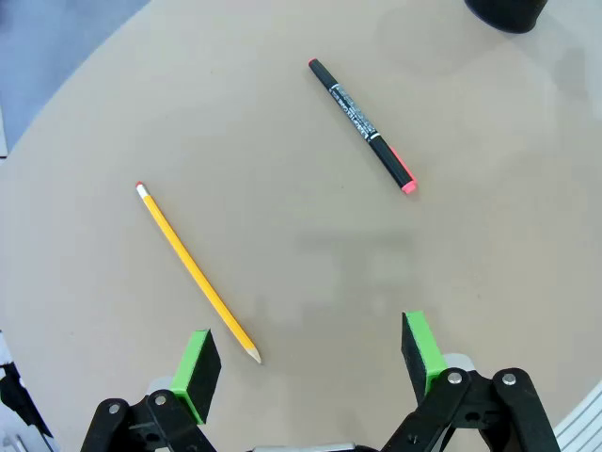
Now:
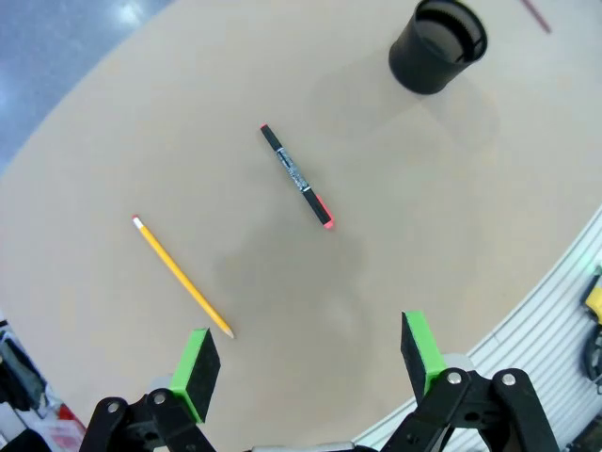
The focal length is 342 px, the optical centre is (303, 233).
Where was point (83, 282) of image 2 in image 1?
[72, 271]
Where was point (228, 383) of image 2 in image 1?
[248, 431]
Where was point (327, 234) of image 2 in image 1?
[407, 200]
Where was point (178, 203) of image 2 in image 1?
[195, 164]
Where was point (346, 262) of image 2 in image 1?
[437, 245]
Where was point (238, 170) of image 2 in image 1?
[278, 117]
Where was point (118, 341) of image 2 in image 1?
[106, 354]
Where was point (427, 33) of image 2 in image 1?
out of view
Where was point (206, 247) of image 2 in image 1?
[228, 222]
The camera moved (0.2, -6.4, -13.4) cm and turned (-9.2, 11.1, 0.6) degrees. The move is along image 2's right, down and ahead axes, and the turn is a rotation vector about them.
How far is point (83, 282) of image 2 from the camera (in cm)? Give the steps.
Match in image 1: (72, 271)
Lens distortion: too large to triangulate
Depth by eye ≈ 37.2 cm
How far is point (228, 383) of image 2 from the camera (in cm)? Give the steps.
Match in image 1: (248, 431)
Lens distortion: too large to triangulate
Depth by eye ≈ 38.7 cm
